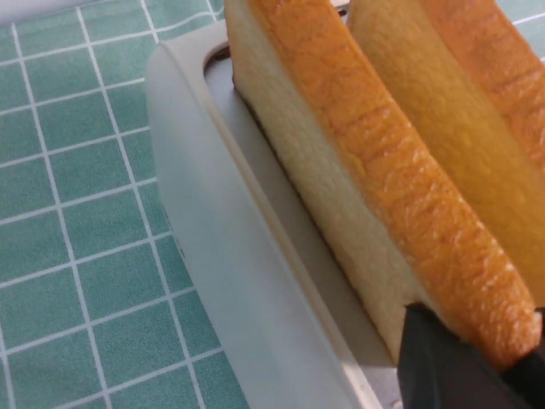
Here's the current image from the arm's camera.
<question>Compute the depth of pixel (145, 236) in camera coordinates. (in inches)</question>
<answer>~12 in</answer>
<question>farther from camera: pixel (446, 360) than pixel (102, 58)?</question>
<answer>no</answer>
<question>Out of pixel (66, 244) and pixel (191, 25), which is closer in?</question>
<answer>pixel (66, 244)</answer>
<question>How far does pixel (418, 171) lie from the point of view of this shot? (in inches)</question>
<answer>~4 in</answer>
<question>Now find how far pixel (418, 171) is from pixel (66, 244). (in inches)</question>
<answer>~10 in</answer>
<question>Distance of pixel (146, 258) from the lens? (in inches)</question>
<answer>~12 in</answer>
